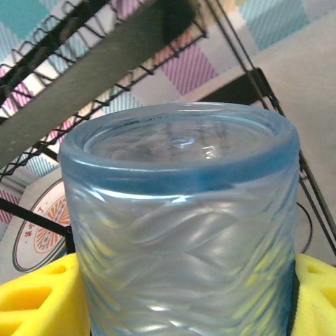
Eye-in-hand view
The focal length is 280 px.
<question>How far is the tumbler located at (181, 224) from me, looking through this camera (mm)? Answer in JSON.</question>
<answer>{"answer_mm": 61}</answer>
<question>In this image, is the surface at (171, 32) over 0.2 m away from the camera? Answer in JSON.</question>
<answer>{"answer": false}</answer>
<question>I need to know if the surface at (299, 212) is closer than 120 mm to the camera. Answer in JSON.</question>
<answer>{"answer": false}</answer>
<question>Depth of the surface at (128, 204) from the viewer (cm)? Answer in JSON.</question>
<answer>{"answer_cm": 6.2}</answer>
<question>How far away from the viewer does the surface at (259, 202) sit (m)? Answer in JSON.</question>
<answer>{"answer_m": 0.062}</answer>
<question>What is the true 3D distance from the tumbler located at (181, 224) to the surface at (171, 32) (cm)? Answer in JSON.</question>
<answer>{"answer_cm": 8.4}</answer>
